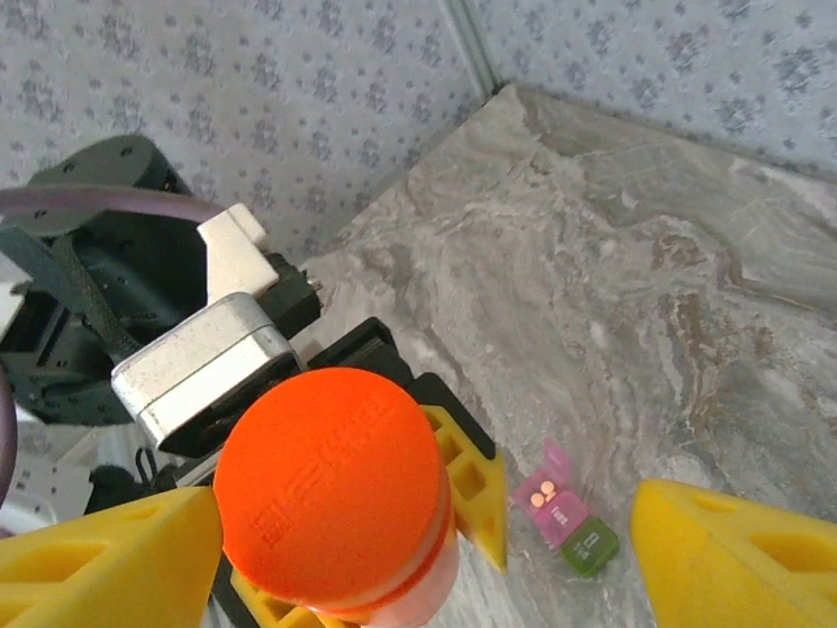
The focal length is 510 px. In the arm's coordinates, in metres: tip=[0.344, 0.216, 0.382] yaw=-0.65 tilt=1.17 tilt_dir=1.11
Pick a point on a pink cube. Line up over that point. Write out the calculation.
Pink cube: pixel (551, 497)
Spot straight below the gripper: (448, 524)
Offset right in the picture ≈ -0.037 m, ignoring height (the point only appears right of the landing spot because of the viewpoint)
Offset up in the picture ≈ 0.121 m
Picture right, in the arm's axes = (cos(yaw), sin(yaw)) = (cos(-0.65), sin(-0.65)) = (0.796, -0.605)
Picture up, in the arm's axes = (-sin(yaw), cos(yaw)) = (0.605, 0.796)
Move = offset right × picture right + offset up × picture up = -0.037 × (0.796, -0.605) + 0.121 × (0.605, 0.796) = (0.044, 0.119) m
Goal = tip + move = (0.344, 0.216) + (0.044, 0.119) = (0.388, 0.335) m
Length of the move = √(0.044² + 0.119²) = 0.127 m
Lined up already (within 0.02 m)? 0.127 ≥ 0.02, so no
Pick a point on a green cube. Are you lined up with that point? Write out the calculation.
Green cube: pixel (590, 546)
Spot straight below the gripper: (448, 524)
Offset right in the picture ≈ -0.012 m, ignoring height (the point only appears right of the landing spot because of the viewpoint)
Offset up in the picture ≈ 0.077 m, ignoring height (the point only appears below the landing spot because of the viewpoint)
Picture right, in the arm's axes = (cos(yaw), sin(yaw)) = (cos(-0.65), sin(-0.65)) = (0.796, -0.605)
Picture up, in the arm's axes = (-sin(yaw), cos(yaw)) = (0.605, 0.796)
Move = offset right × picture right + offset up × picture up = -0.012 × (0.796, -0.605) + 0.077 × (0.605, 0.796) = (0.037, 0.069) m
Goal = tip + move = (0.344, 0.216) + (0.037, 0.069) = (0.381, 0.285) m
Length of the move = √(0.037² + 0.069²) = 0.078 m
Lined up (within 0.02 m)? 0.078 ≥ 0.02, so no
